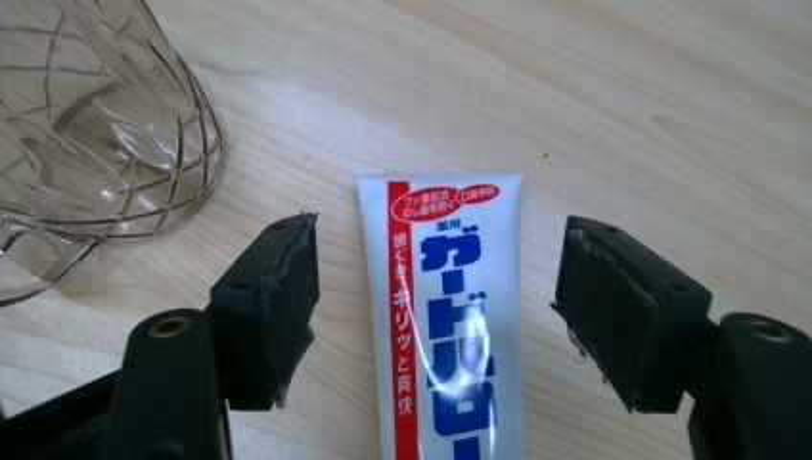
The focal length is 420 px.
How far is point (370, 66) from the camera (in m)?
0.17
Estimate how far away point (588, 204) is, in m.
0.17
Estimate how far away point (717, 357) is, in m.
0.06
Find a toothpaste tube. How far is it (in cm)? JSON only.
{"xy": [441, 219], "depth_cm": 14.0}
